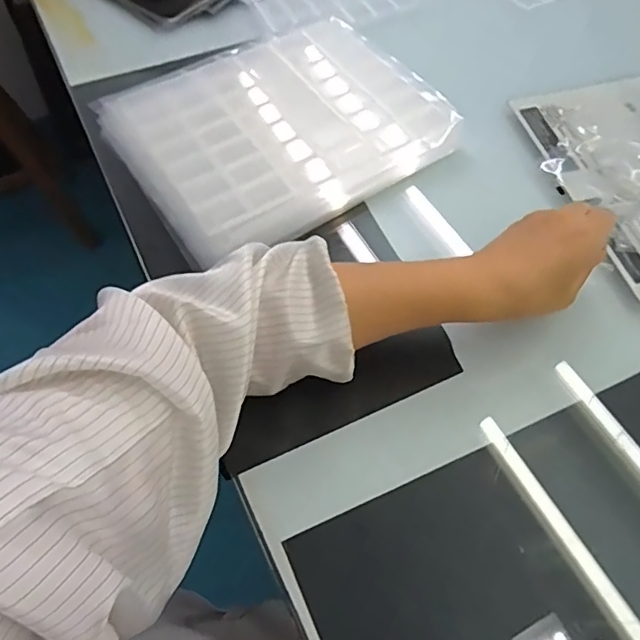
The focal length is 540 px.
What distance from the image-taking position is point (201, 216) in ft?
1.55

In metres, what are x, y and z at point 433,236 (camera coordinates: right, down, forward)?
(0.114, -0.081, 0.525)

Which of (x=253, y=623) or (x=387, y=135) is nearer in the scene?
(x=253, y=623)

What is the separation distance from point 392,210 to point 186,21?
0.39 metres

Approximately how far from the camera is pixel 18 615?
16.5 centimetres

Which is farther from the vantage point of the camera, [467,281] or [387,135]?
[387,135]

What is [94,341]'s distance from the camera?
29.9cm

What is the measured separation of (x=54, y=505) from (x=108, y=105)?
47.4cm

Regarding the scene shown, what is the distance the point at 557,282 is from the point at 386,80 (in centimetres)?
31.5

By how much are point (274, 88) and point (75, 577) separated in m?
0.49

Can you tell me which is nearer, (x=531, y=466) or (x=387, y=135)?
(x=387, y=135)

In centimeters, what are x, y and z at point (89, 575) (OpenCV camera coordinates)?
(-7.8, 8.7, 18.6)

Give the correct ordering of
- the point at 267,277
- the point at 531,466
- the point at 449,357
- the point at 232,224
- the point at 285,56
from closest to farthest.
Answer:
the point at 267,277
the point at 449,357
the point at 232,224
the point at 285,56
the point at 531,466

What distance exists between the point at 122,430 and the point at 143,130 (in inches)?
14.07

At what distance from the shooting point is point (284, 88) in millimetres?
547

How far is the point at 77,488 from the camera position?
208 millimetres

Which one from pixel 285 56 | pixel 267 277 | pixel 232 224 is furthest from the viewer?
pixel 285 56

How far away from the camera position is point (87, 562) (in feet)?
0.61

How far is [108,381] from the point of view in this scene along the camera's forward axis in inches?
10.65

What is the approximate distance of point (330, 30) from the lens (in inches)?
23.77

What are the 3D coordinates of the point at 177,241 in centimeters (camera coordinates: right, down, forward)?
(-11.7, -6.5, 46.7)

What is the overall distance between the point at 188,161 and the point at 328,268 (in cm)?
23.1

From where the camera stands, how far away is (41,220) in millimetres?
1683
